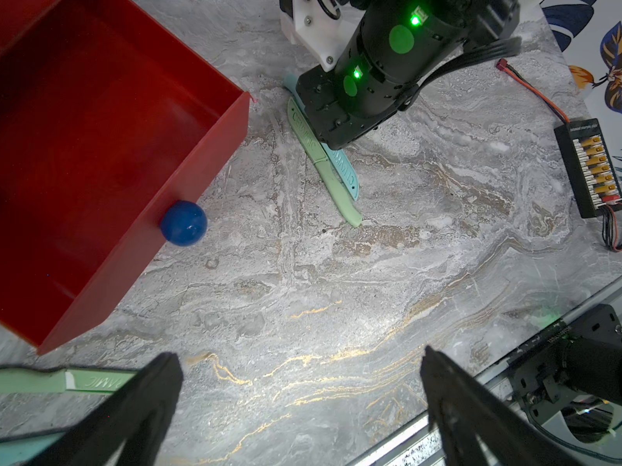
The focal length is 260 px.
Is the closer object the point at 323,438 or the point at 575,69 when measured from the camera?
the point at 323,438

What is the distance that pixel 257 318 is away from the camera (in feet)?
0.956

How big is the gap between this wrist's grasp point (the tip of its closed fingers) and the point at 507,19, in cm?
18.6

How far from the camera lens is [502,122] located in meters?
0.398

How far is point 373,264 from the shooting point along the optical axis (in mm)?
329

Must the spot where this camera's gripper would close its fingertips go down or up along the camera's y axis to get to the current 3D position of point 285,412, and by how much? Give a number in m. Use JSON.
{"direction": "down", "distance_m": 0.135}

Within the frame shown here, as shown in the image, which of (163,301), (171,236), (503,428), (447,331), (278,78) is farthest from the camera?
(447,331)

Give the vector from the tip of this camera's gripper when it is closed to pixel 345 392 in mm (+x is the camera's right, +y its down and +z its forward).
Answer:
(41, 124, 209)

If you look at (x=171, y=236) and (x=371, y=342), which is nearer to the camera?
(x=171, y=236)

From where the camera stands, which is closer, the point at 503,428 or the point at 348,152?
the point at 503,428

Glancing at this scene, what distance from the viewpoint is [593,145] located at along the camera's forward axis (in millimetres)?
411

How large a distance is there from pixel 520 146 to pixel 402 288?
0.930 ft

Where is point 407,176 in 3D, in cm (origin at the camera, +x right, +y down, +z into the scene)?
(12.8, -7.2, 35.0)

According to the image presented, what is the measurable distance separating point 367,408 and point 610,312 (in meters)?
0.382

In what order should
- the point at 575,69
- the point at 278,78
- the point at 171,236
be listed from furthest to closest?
1. the point at 575,69
2. the point at 278,78
3. the point at 171,236

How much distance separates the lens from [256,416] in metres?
0.283

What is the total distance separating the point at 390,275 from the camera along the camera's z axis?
332 mm

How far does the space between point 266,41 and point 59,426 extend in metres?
0.443

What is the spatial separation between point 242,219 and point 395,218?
19.3 cm

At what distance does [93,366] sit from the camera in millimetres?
253

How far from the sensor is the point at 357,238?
327 millimetres

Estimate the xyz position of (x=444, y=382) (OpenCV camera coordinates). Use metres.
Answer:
(0.042, 0.044, 0.086)

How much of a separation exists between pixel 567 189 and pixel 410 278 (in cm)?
30.3

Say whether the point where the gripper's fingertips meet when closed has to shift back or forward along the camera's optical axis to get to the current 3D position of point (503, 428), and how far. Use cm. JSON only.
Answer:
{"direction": "back", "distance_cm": 3.4}

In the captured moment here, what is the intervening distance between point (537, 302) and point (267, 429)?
1.279 feet

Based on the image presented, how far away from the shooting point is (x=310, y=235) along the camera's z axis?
31.3cm

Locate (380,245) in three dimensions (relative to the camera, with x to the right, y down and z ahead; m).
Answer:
(0.087, 0.014, 0.333)
